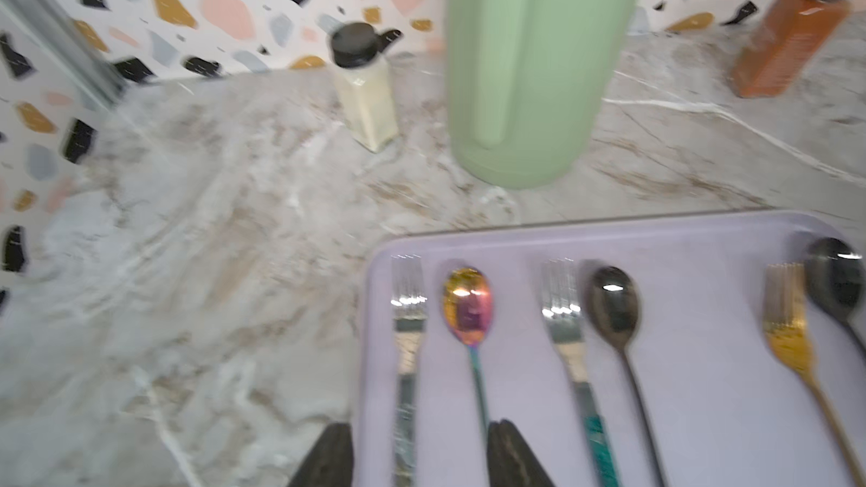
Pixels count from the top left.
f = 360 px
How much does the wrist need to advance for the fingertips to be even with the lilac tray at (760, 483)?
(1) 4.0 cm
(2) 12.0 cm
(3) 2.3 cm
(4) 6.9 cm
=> (4) 6.9 cm
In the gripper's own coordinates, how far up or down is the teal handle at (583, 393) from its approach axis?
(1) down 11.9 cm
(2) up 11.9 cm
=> (1) down 11.9 cm
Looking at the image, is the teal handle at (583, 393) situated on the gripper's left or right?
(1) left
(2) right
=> (2) right
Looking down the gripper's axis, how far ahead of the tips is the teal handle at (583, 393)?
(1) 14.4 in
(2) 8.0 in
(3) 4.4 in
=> (3) 4.4 in
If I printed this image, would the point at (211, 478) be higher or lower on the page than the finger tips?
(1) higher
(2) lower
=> (2) lower
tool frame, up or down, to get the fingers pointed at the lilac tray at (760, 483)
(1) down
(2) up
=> (1) down
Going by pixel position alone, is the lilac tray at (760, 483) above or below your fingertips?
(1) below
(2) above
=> (1) below
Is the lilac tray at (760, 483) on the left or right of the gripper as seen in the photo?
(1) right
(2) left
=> (1) right
